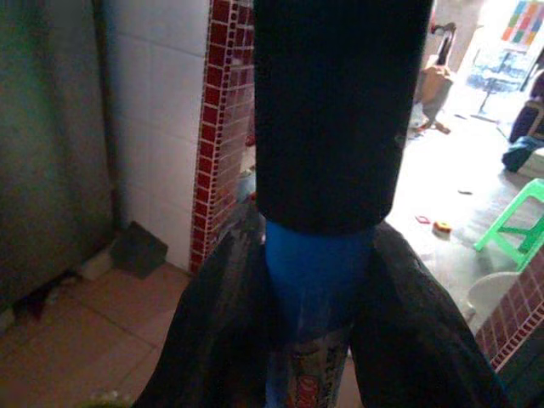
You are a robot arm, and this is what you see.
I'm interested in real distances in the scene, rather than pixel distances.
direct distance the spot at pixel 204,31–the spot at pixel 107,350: 87.5 cm
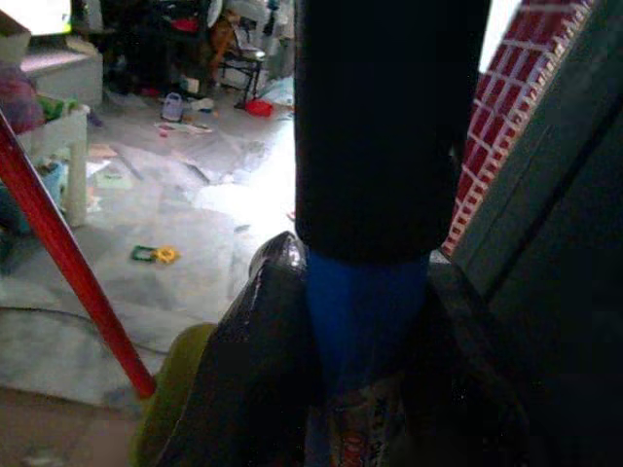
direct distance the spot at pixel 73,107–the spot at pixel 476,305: 136.7 cm
